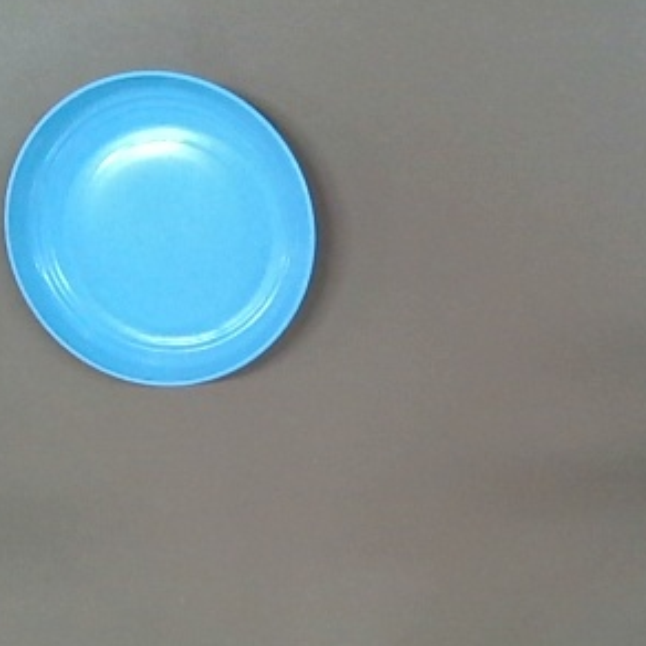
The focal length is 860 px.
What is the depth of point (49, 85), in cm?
54.7
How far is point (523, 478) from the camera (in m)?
0.610
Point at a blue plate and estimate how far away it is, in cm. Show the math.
Position in the image: (160, 224)
Edges: (161, 71), (161, 386)
Size in the image = 386 - 71 = 315 px
Real size ≈ 20.1 cm
Depth = focal length × real size / size in the image = 860 × 20.1 / 315 = 54.9 cm
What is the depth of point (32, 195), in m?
0.550
